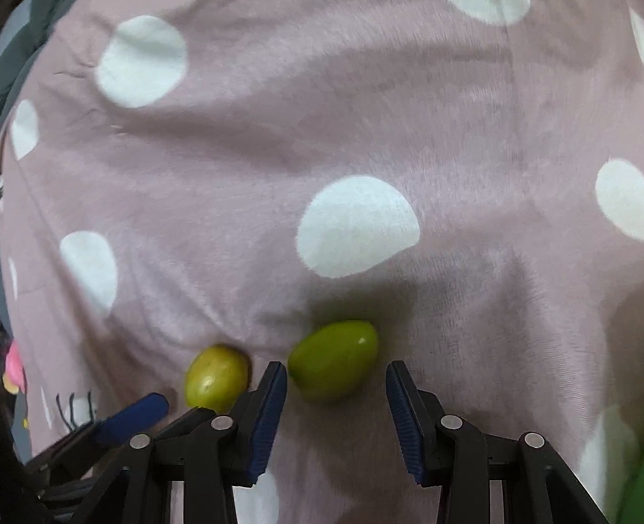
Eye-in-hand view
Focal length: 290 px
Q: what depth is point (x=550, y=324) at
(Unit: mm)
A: 78 mm
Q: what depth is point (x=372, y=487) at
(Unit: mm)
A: 95 mm
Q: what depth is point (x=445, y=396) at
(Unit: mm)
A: 102 mm
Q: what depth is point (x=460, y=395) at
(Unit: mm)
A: 98 mm
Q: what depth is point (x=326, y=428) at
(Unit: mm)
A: 122 mm
